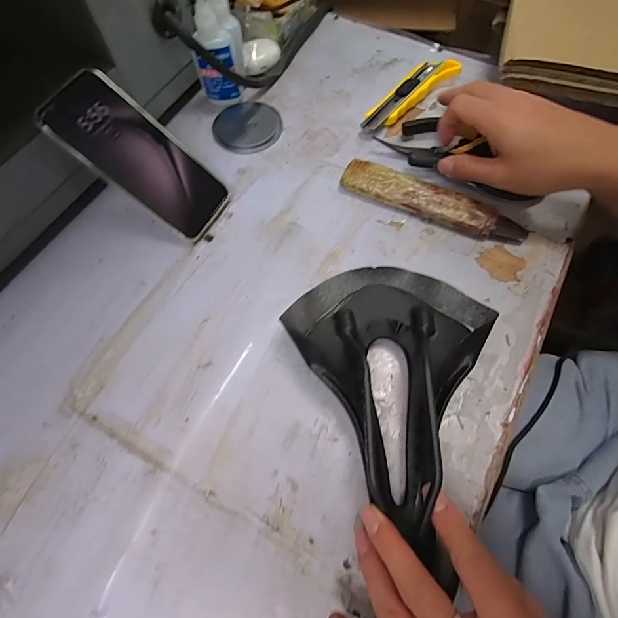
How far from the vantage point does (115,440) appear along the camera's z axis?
0.31 meters

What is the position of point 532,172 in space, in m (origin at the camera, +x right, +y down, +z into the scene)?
(0.192, -0.118, 0.323)

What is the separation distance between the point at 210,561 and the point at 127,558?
60 mm

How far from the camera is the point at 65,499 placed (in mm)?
293

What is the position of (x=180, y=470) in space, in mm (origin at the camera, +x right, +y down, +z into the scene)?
(-102, 128, 300)

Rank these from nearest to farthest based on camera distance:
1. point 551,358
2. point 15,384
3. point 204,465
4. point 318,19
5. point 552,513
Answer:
point 204,465
point 15,384
point 552,513
point 551,358
point 318,19

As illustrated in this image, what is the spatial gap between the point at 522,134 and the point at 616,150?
7.0cm

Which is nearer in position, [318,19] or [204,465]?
[204,465]

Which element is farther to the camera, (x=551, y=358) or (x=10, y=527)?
(x=551, y=358)

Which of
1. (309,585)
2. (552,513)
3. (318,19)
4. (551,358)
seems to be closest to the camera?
(309,585)

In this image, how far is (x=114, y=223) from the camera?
39.2cm

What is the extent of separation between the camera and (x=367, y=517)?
0.817 ft

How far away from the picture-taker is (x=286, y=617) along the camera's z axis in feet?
0.85

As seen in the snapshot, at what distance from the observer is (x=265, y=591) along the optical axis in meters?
0.27

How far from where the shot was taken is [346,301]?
13.28 inches

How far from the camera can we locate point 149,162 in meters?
0.36

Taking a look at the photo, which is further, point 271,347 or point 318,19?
point 318,19

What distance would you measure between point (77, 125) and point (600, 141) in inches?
17.28

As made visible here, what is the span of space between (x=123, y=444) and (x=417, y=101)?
1.571 feet

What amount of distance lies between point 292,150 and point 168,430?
0.33 meters

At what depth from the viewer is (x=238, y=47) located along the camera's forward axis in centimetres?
42.9

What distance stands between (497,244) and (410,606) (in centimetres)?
31.1

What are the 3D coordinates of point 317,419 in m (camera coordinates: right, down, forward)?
(0.007, 0.092, 0.312)
